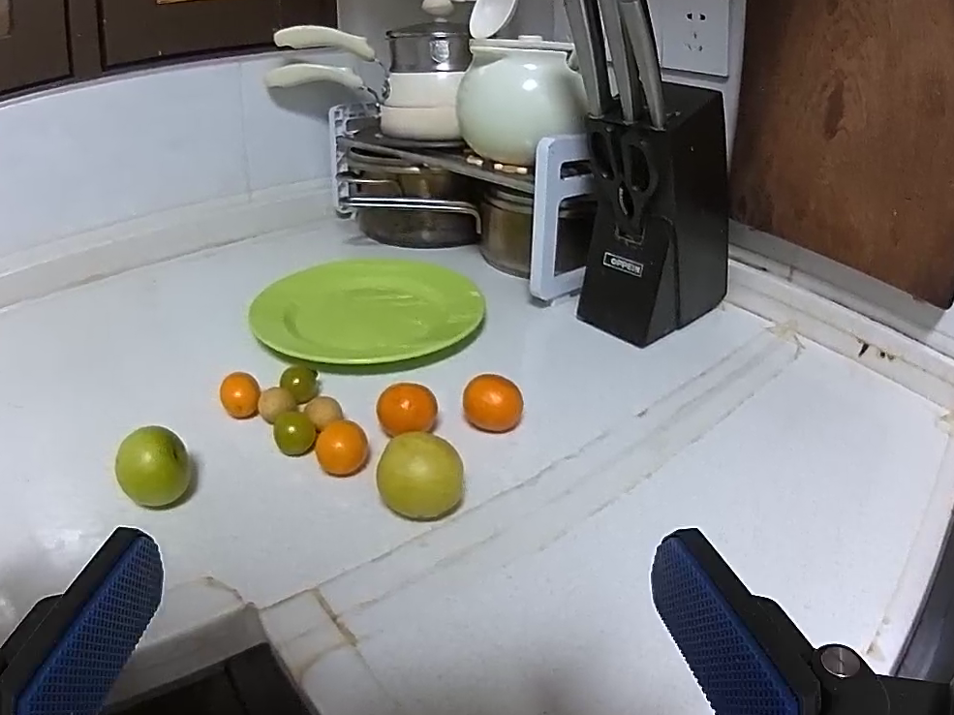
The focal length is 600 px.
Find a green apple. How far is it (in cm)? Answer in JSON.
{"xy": [153, 465], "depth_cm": 33.1}
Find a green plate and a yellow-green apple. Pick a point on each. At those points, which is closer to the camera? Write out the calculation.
Green plate: at (368, 316), depth ≈ 56.7 cm
Yellow-green apple: at (419, 475), depth ≈ 32.6 cm
Compare the depths: 32.6 < 56.7
Closer to the camera: yellow-green apple
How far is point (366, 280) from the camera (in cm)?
63.5
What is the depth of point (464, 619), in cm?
28.0
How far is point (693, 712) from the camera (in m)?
0.218
